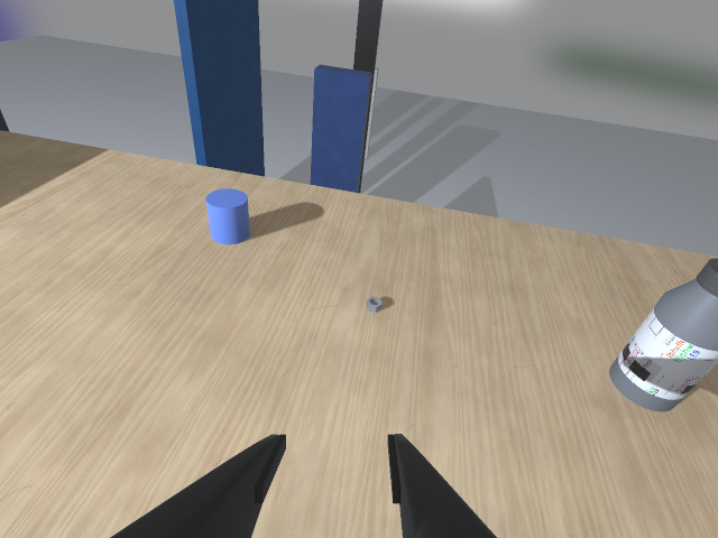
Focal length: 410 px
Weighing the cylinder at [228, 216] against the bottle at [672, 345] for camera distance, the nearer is the bottle.
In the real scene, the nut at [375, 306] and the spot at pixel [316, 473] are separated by one hundred forty-seven millimetres, point to point.
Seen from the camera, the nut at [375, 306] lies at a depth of three hundred fifty-three millimetres.
